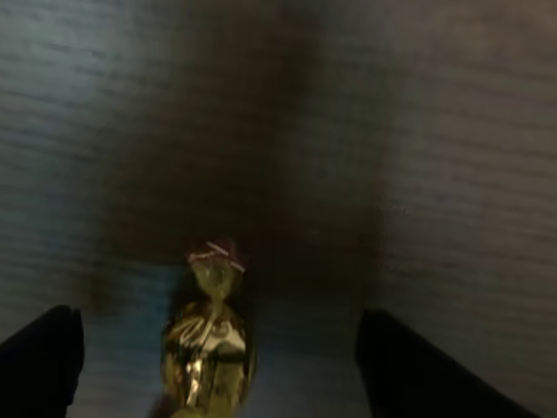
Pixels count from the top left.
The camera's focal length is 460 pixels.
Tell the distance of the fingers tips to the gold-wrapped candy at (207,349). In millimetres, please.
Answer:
13 mm
